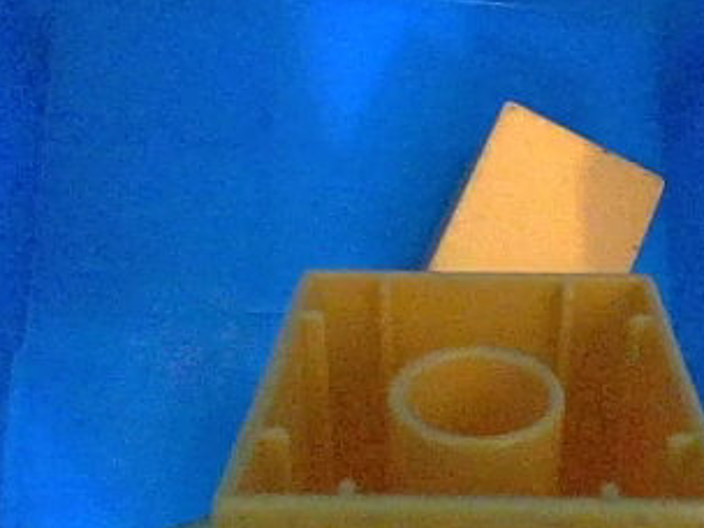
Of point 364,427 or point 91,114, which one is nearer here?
point 364,427

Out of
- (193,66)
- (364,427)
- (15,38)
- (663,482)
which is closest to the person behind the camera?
(663,482)

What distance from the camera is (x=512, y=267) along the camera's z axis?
14.9 cm

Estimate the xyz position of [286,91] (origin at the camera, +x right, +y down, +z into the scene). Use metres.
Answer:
(-0.013, -0.035, 0.181)

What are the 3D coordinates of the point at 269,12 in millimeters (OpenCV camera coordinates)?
(-16, -51, 183)

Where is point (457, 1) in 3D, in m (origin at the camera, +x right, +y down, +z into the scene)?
(0.022, -0.055, 0.183)

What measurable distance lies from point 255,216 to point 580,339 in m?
0.10

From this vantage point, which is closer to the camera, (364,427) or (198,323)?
(364,427)

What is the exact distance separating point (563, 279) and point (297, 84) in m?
0.11

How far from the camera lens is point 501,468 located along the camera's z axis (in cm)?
6.8

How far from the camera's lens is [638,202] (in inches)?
6.02

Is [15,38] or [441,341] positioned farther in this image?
[15,38]

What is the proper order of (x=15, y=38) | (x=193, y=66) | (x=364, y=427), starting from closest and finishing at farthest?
(x=364, y=427), (x=15, y=38), (x=193, y=66)

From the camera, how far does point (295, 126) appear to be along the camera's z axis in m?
0.18

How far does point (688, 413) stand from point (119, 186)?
135mm

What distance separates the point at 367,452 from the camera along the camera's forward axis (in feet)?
0.29

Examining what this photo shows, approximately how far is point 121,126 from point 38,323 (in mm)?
40

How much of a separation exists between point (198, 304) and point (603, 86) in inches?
3.71

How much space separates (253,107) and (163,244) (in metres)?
0.03

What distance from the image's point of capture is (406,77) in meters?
0.18

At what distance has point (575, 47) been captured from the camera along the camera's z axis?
0.611ft

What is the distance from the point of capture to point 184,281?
0.17 metres

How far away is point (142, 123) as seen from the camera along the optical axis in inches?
7.02
